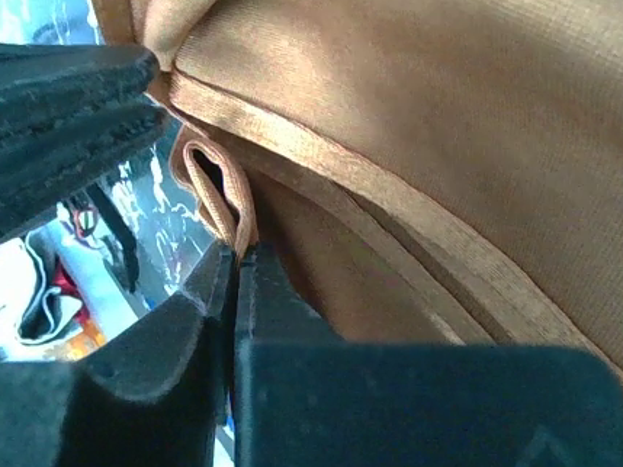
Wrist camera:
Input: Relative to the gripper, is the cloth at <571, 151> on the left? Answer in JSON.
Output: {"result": false}
